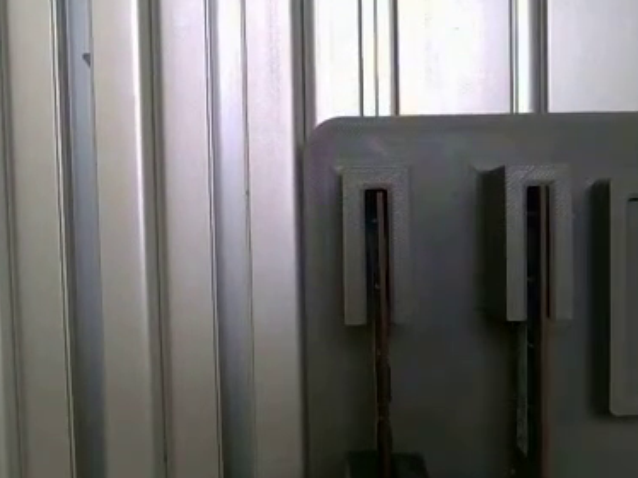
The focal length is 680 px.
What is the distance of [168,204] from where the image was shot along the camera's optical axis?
178 mm

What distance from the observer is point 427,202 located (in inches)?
6.66

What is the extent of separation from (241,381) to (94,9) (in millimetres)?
104

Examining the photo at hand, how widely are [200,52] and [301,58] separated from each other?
2.6cm

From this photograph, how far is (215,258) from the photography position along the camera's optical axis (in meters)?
0.178

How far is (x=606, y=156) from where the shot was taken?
16.8 centimetres

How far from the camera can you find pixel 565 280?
0.153 meters

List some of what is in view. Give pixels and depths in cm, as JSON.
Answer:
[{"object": "ram", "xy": [379, 345], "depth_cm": 16.4}, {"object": "grey tray", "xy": [456, 415], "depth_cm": 17.0}]

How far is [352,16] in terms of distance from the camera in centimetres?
17.7

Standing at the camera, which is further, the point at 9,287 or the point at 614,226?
the point at 9,287

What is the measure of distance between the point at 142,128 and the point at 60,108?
0.073 feet

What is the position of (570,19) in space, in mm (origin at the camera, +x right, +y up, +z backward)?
(66, 57, -175)

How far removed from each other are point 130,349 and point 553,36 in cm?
13.8

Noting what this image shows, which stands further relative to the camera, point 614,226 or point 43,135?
point 43,135

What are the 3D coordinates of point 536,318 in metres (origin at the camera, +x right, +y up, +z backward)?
(0.050, -0.018, -0.154)

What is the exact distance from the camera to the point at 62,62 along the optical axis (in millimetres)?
179

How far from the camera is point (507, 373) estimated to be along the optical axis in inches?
6.68
